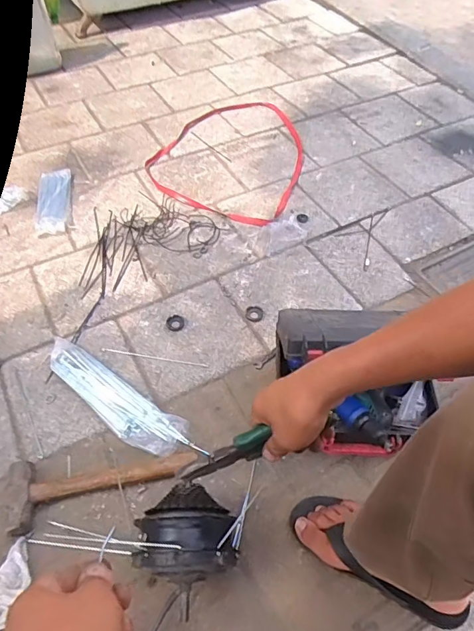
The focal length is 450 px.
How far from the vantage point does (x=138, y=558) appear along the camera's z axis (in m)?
0.609

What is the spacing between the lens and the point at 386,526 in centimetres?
52.3

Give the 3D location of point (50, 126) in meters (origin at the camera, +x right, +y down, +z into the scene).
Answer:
(-0.571, -0.581, 1.395)

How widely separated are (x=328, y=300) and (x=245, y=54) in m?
1.133

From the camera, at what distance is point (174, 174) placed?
1.266 metres

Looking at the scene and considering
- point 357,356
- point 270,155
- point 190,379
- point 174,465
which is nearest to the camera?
point 357,356

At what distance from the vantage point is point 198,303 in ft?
3.297

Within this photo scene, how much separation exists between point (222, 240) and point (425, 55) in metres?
1.193

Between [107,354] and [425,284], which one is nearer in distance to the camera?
[107,354]

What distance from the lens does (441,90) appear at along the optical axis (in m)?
1.524

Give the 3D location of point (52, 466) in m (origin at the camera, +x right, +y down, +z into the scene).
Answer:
(-0.319, 0.261, 0.787)

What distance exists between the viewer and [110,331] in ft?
3.154

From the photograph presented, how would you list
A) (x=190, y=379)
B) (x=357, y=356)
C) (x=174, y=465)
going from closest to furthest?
(x=357, y=356) → (x=174, y=465) → (x=190, y=379)

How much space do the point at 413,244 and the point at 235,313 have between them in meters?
0.494

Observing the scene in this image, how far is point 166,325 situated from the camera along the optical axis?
968 mm

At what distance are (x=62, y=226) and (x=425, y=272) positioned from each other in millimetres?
896

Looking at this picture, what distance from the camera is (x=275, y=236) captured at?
1.114 m

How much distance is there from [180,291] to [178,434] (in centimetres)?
34.2

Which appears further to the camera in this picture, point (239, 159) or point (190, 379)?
point (239, 159)

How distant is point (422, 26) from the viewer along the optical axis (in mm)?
1827

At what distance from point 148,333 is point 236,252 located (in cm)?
29.6

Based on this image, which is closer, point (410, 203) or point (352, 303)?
point (352, 303)

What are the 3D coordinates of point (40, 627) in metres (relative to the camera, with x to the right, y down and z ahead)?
(-0.114, 0.182, 0.265)
